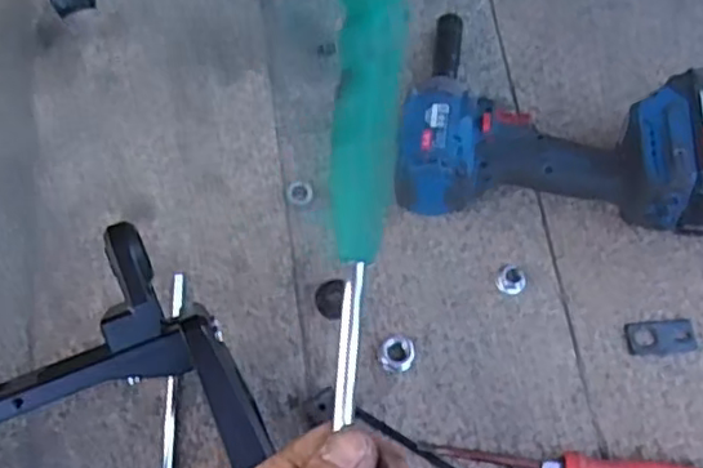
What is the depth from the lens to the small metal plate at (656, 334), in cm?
58.9
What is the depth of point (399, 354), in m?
0.570
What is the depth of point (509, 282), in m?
0.595
